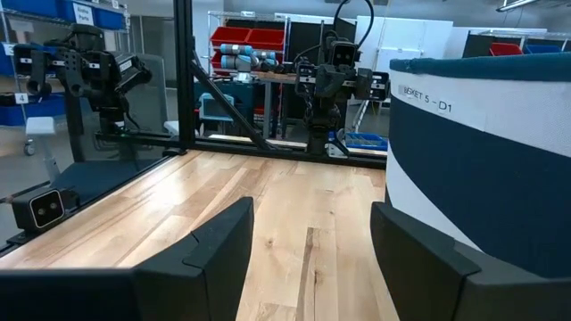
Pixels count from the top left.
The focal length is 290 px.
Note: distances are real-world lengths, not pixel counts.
Kindly provide the distance between the point at [515, 138] and the point at [555, 242].
=> roughly 44 millimetres
Along the viewing direction, how far away is the point at [337, 269]?
=> I'd say 367 millimetres.
In this image, which is closer: the point at [555, 242] or the point at [184, 86]?
=> The nearer one is the point at [555, 242].
Distance of the point at [370, 56] from the lens?
=> Maybe 4596 millimetres.
The point at [515, 138] further away than the point at [336, 174]? Yes or no?
=> No
Would you say the point at [506, 41] sits under 3000 millimetres away from the camera? Yes or no?
=> No
